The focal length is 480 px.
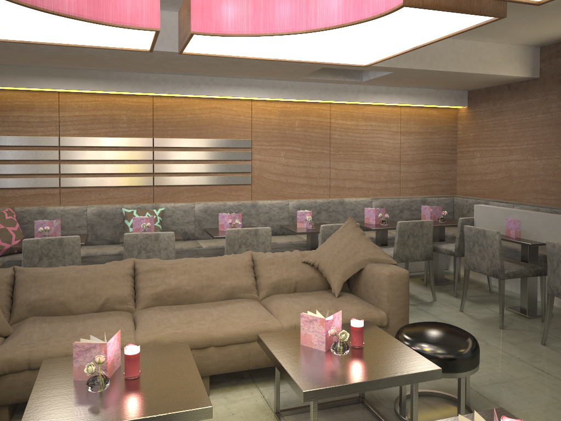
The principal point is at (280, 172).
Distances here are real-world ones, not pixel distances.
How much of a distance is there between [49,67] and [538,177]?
16.6 ft

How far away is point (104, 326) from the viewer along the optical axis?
8.77ft

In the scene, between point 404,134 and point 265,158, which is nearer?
point 265,158

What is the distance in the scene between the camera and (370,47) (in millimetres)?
2500

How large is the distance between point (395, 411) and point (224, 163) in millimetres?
3362

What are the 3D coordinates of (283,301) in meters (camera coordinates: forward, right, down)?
(3.12, 0.02, 0.83)

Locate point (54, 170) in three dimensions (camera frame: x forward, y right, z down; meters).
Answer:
(4.79, -2.24, -0.02)

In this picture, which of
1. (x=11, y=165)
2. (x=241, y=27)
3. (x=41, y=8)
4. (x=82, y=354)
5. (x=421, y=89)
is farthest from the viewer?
(x=421, y=89)

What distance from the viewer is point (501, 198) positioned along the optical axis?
563 centimetres

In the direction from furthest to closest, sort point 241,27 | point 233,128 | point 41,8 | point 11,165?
point 233,128 > point 11,165 > point 241,27 > point 41,8

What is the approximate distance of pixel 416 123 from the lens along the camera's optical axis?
20.1 ft

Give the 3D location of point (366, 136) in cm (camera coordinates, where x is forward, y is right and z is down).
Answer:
(591, 105, -44)

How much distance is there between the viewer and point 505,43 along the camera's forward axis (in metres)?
4.92

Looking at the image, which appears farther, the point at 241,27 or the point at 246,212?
the point at 246,212

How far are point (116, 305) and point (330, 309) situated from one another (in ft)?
4.28

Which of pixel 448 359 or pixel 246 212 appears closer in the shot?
pixel 448 359

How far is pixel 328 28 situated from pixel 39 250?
8.55 feet

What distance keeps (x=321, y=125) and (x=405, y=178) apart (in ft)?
4.33

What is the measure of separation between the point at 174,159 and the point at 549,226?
3.56 metres

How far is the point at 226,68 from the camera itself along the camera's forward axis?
15.2 feet

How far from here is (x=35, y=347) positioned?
2.42m

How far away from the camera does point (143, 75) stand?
192 inches

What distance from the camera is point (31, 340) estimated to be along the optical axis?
8.19 ft
